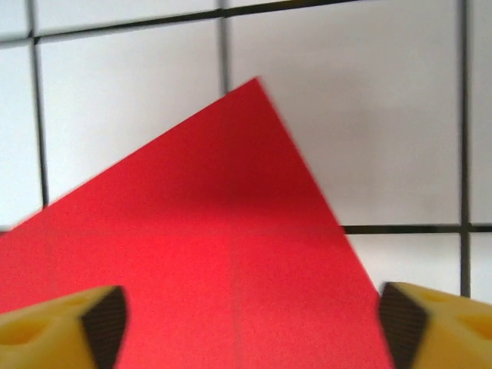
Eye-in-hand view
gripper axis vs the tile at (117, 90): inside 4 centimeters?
no

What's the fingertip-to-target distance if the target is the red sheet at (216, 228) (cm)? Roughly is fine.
I'd put it at 6 centimeters.

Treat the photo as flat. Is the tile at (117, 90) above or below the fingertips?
In the photo, the tile at (117, 90) is above the fingertips.

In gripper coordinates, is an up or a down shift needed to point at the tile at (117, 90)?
Shift up.

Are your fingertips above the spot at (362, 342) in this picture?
Yes.

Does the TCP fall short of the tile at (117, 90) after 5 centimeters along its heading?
yes

